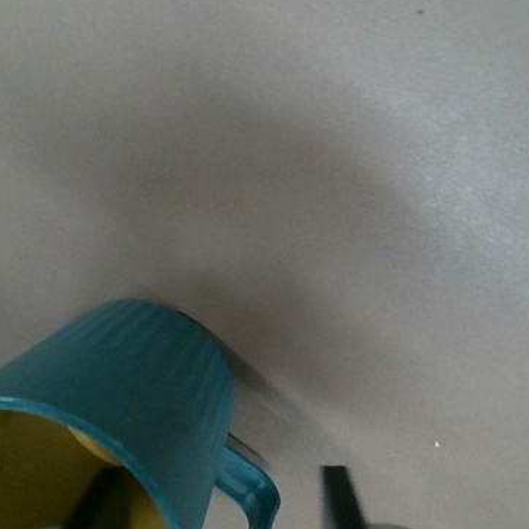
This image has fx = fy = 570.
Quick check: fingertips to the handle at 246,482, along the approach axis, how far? About 57 mm
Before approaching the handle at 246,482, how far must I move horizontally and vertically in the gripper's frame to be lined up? 6 mm to the right and 24 mm down
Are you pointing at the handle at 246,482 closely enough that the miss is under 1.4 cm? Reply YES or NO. NO
